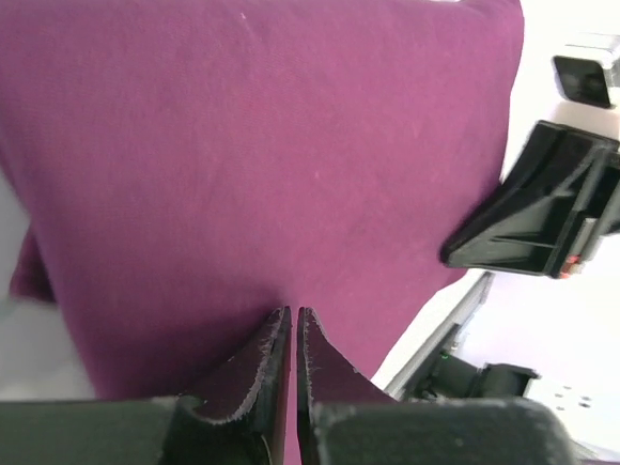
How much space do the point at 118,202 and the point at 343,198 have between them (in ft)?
0.327

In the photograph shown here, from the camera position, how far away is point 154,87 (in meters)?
0.099

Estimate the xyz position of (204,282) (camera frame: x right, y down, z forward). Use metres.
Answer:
(-0.033, 0.016, 0.131)

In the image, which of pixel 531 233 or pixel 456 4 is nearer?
pixel 456 4

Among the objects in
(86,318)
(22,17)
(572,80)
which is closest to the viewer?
(22,17)

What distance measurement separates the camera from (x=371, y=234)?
21.1 centimetres

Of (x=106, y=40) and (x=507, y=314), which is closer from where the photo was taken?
(x=106, y=40)

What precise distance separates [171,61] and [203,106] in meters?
0.014

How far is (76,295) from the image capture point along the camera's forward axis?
102 mm

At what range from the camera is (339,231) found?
187mm

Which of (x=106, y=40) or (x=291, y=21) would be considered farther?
(x=291, y=21)

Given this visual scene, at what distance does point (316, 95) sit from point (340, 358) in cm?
9.0

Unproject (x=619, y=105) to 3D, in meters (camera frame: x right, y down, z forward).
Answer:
(0.204, -0.084, 0.270)

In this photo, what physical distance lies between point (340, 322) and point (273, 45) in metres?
0.132

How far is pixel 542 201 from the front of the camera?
0.277 meters

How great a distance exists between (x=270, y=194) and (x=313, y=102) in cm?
3.5

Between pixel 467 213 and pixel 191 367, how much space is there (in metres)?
0.221

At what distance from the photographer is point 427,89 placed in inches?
7.69

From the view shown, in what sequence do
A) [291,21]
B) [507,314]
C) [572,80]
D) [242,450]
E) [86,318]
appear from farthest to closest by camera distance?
[507,314] > [572,80] > [291,21] > [86,318] > [242,450]

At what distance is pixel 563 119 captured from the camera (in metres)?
0.302

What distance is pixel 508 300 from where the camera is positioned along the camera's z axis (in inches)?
33.02

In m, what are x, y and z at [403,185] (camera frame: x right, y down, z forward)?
(0.048, -0.024, 0.215)

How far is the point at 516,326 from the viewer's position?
842 mm
